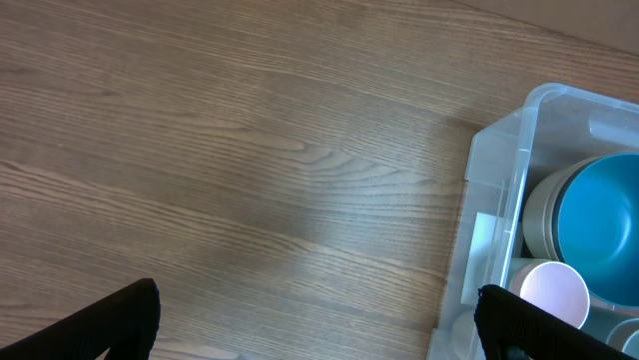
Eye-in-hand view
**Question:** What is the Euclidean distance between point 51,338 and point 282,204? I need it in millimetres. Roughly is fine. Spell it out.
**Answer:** Three hundred sixty-eight millimetres

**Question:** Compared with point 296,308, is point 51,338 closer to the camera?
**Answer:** Yes

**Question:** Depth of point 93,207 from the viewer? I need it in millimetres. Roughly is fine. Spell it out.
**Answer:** Four hundred thirteen millimetres

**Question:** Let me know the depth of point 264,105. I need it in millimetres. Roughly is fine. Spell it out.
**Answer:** Four hundred thirty-four millimetres

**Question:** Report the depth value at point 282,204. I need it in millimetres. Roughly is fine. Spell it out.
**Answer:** Four hundred twenty-nine millimetres

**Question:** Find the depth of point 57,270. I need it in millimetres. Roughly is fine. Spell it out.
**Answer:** Four hundred six millimetres

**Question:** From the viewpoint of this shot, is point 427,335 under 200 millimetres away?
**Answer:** No

